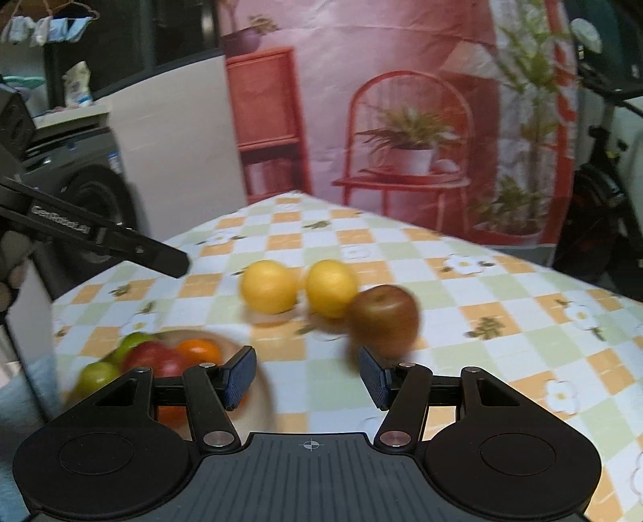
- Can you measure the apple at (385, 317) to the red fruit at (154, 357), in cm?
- Roughly 16.9 cm.
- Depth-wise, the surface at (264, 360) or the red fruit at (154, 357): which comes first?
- The red fruit at (154, 357).
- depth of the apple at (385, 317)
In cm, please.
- Roughly 21.9 cm.
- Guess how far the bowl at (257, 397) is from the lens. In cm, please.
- Roughly 21.4 cm.
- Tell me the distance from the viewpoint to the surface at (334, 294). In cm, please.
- Roughly 27.3 cm.
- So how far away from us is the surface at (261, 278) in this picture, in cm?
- Roughly 29.5 cm.
